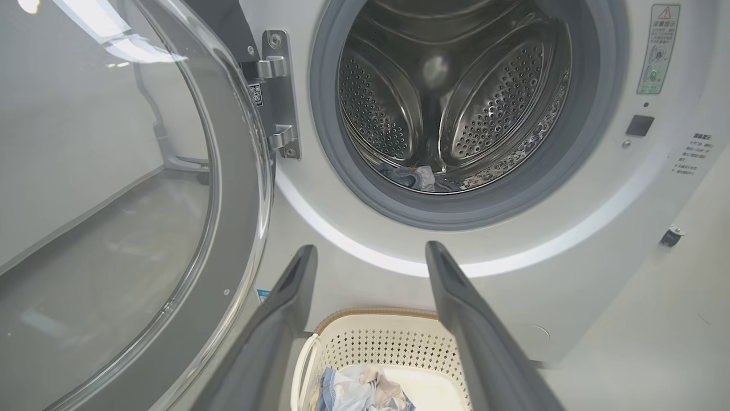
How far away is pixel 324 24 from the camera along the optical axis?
28.0 centimetres

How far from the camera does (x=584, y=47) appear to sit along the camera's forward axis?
27.6cm

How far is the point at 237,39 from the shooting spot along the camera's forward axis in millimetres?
250

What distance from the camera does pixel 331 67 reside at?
0.30 m

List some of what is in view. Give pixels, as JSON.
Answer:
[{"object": "drum", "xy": [491, 108]}]

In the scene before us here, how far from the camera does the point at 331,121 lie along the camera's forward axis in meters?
0.34

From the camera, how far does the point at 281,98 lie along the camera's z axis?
1.067 ft
